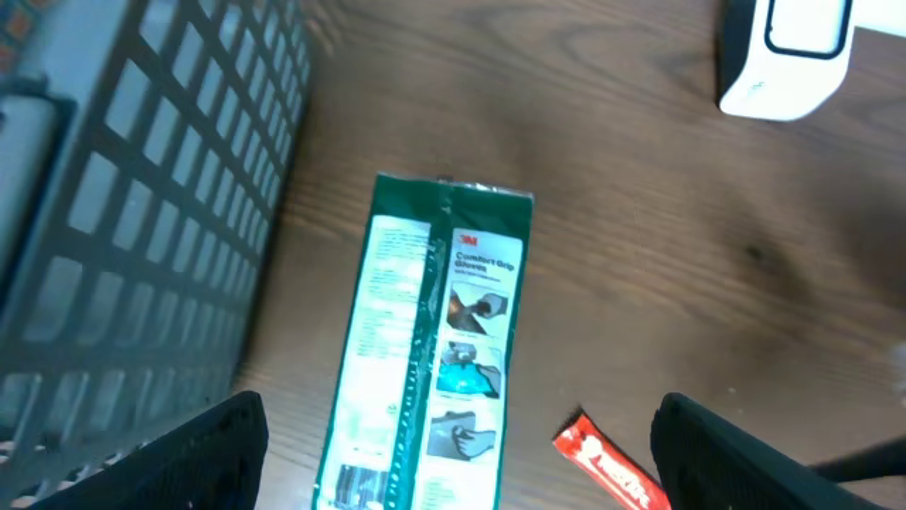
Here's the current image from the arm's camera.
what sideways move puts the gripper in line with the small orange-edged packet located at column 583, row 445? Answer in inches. Close to 4.0 inches right.
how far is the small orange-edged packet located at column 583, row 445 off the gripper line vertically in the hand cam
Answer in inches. 8.7 inches down in the wrist view.
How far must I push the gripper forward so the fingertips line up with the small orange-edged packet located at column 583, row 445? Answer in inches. Roughly 7.4 inches ahead of the tips.
